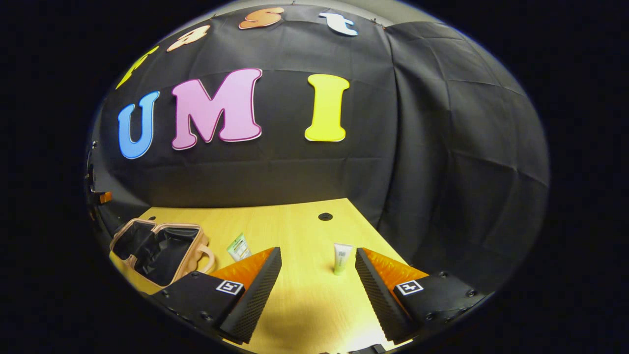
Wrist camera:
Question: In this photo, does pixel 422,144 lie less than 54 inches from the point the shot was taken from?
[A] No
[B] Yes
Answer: [B] Yes

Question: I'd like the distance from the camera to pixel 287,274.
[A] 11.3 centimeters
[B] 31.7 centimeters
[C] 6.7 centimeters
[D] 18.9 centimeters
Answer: [B] 31.7 centimeters

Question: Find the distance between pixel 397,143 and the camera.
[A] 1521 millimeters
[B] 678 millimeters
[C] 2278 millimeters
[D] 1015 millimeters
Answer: [B] 678 millimeters

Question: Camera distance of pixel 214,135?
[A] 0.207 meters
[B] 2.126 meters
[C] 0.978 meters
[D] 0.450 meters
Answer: [D] 0.450 meters

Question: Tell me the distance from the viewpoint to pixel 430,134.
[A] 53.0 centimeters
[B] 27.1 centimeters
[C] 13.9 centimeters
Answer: [A] 53.0 centimeters

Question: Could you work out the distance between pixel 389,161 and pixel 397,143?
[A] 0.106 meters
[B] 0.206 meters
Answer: [A] 0.106 meters

